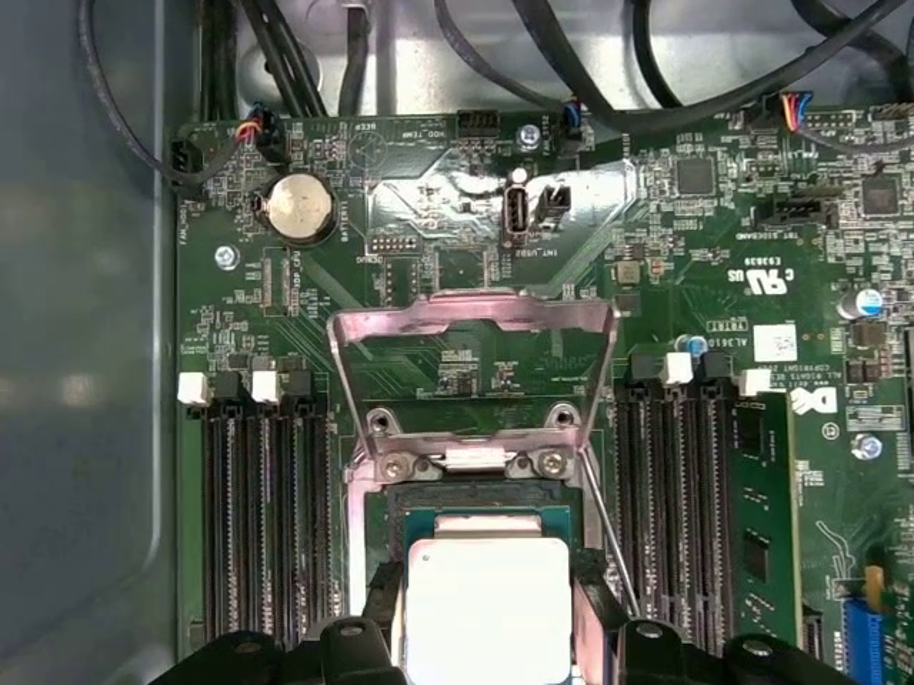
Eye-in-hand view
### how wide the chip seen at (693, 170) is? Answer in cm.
~1.2 cm

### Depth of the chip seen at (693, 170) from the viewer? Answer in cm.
~17.7 cm

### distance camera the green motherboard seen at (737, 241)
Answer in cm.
~17.6 cm

